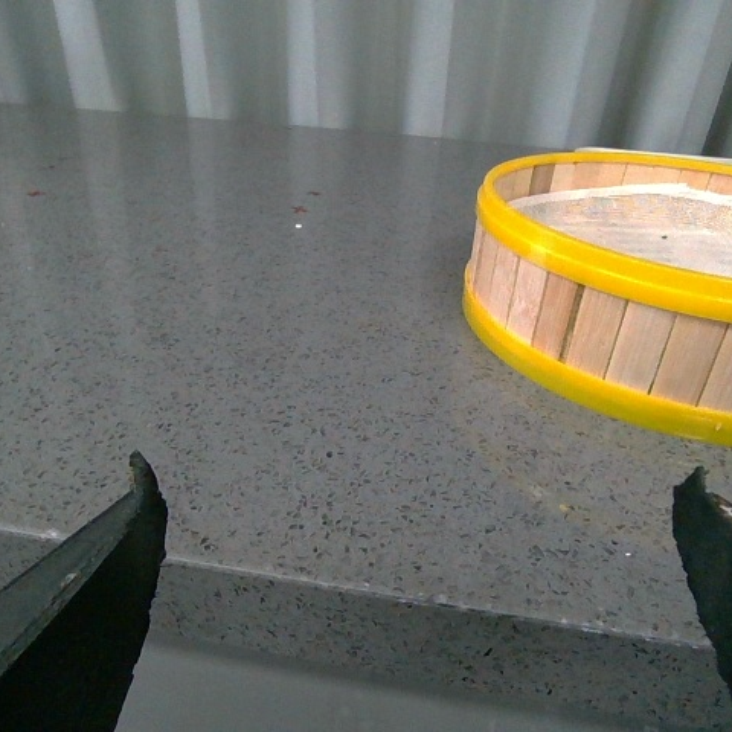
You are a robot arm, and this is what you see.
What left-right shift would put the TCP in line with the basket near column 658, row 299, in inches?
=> right by 4 in
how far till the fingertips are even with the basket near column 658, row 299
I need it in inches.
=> 5 in
